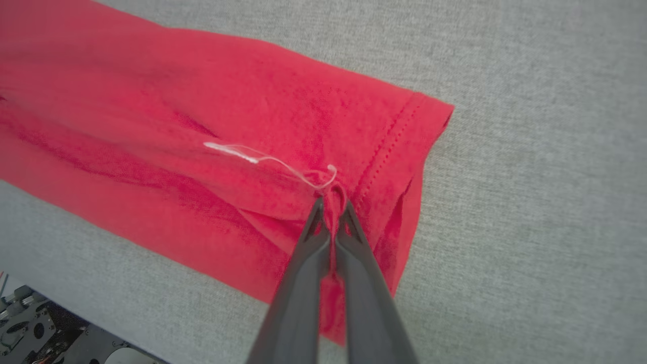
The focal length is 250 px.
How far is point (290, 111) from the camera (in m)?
0.120
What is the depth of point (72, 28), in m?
0.154
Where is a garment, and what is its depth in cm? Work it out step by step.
Position in the image: (127, 90)
Endpoints: (164, 255), (231, 36)
Span in the image = sqrt((231 - 164)**2 + (255 - 36)**2) = 229 px
True span ~ 12.2 cm
Depth = focal length * true span / span in the image = 250 * 12.2 / 229 = 13.3 cm
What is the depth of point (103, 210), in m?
0.140
